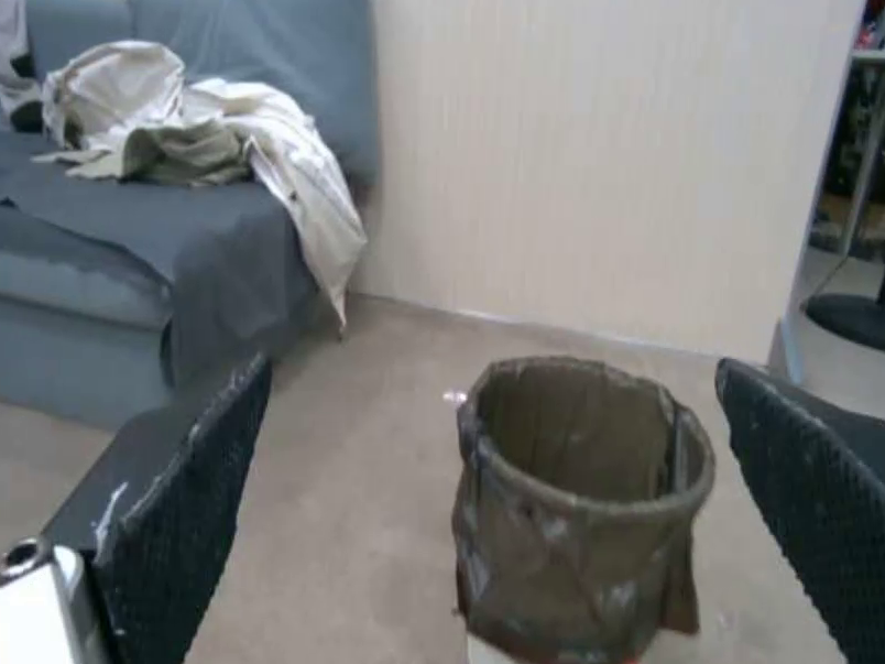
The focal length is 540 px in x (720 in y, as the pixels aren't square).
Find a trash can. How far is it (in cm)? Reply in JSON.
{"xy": [577, 532], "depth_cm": 44.8}
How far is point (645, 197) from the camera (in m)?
1.355
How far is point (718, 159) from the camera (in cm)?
130.3
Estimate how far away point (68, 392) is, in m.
0.909
